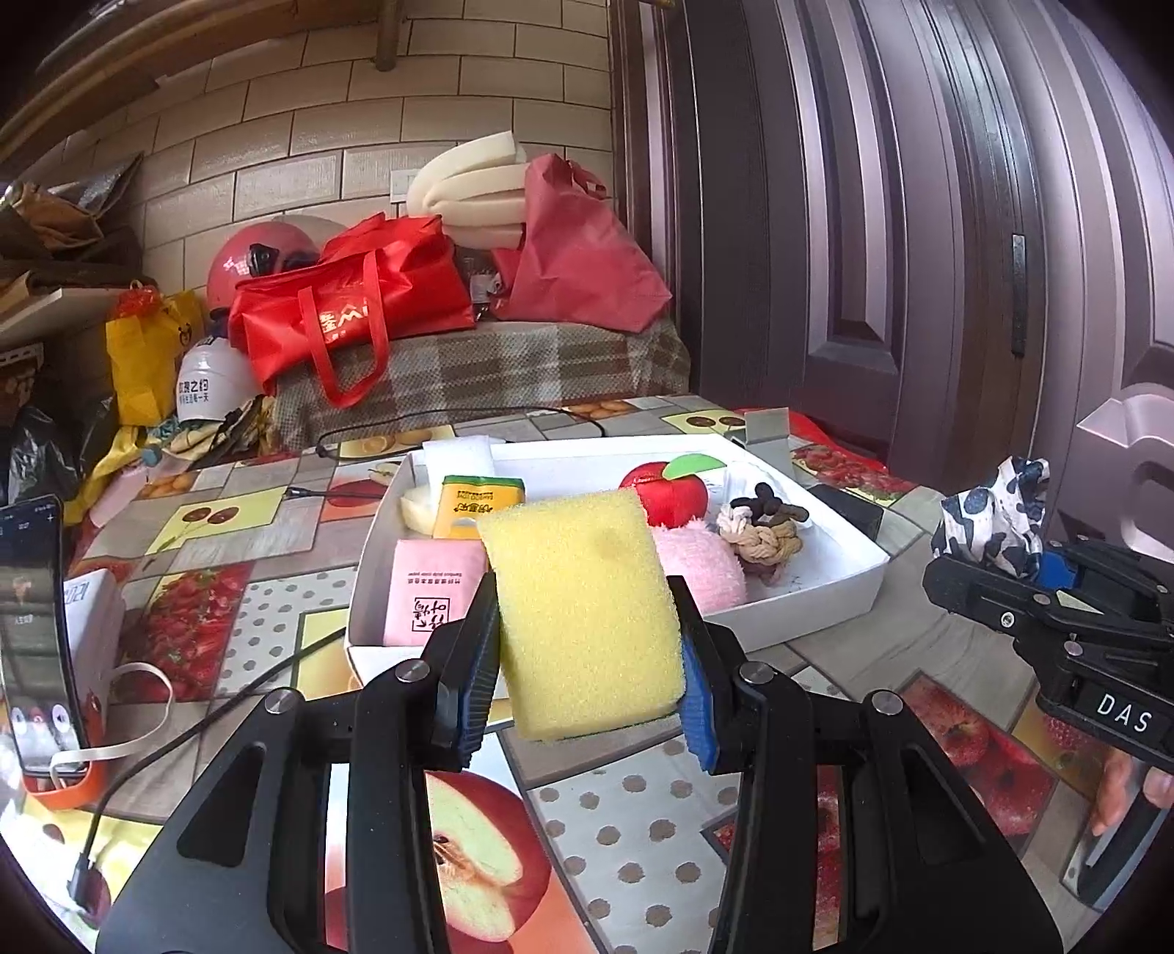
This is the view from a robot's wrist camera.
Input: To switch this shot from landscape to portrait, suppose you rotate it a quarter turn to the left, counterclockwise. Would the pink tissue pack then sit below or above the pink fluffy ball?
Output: below
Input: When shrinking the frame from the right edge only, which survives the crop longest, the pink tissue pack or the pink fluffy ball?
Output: the pink tissue pack
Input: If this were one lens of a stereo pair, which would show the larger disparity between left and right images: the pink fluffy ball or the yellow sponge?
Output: the yellow sponge
